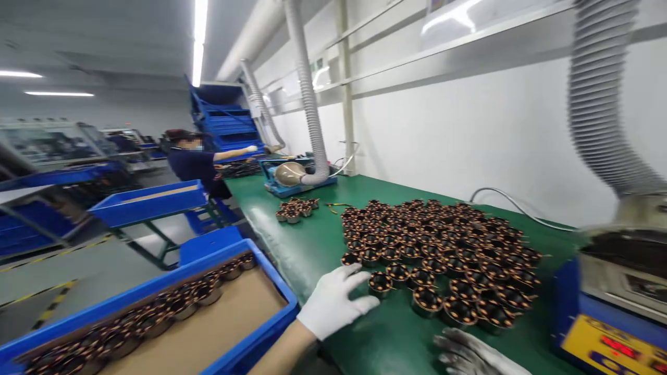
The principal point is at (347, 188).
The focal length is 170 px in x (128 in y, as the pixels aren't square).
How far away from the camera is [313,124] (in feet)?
2.77

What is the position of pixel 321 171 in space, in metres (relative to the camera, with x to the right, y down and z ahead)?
(-0.126, -0.109, 0.809)

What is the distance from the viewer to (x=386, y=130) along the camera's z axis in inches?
38.34

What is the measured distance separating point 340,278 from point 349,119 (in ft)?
3.36

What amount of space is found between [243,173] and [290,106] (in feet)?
3.04

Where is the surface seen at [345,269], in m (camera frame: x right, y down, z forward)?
(-0.004, 0.221, 0.342)

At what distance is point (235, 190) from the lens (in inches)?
43.57

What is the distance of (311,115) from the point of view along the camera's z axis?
2.725 feet

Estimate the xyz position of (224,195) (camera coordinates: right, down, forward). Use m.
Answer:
(-1.491, 0.119, 2.016)

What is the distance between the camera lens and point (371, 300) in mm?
290

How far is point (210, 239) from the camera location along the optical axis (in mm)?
991

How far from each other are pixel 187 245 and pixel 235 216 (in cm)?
101.0

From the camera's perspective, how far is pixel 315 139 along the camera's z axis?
842mm

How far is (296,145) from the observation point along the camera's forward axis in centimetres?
181.8

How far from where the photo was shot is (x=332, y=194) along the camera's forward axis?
113.9cm
